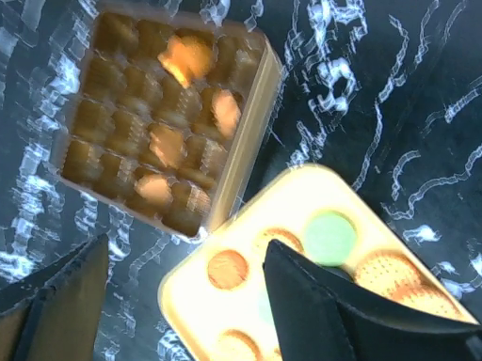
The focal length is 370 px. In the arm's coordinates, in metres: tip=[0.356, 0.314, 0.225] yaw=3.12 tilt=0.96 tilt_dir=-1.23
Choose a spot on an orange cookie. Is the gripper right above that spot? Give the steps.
Orange cookie: at (385, 274)
Spot straight below the gripper: (289, 218)
Error right in the image ≈ 0.077 m
Error up in the image ≈ -0.043 m
Image right, in the arm's axes = (cos(yaw), sin(yaw)) = (cos(3.12), sin(3.12)) = (-1.000, 0.022)
Image up, in the arm's axes = (-sin(yaw), cos(yaw)) = (-0.022, -1.000)
Move = error right × image right + error up × image up = 0.077 × (-1.000, 0.022) + (-0.043) × (-0.022, -1.000) = (-0.076, 0.045) m
New position = tip + move = (0.356, 0.314) + (-0.076, 0.045) = (0.280, 0.359) m
Length of the move = √((-0.076)² + 0.045²) = 0.088 m
Lined up (within 0.02 m)? 0.088 ≥ 0.02, so no
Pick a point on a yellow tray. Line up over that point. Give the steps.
Yellow tray: at (200, 311)
Spot straight below the gripper: (289, 218)
Error right in the image ≈ -0.091 m
Error up in the image ≈ -0.098 m
Image right, in the arm's axes = (cos(yaw), sin(yaw)) = (cos(3.12), sin(3.12)) = (-1.000, 0.022)
Image up, in the arm's axes = (-sin(yaw), cos(yaw)) = (-0.022, -1.000)
Move = error right × image right + error up × image up = -0.091 × (-1.000, 0.022) + (-0.098) × (-0.022, -1.000) = (0.093, 0.096) m
New position = tip + move = (0.356, 0.314) + (0.093, 0.096) = (0.449, 0.410) m
Length of the move = √(0.093² + 0.096²) = 0.134 m
Lined up before the move (within 0.02 m)? 0.134 ≥ 0.02, so no
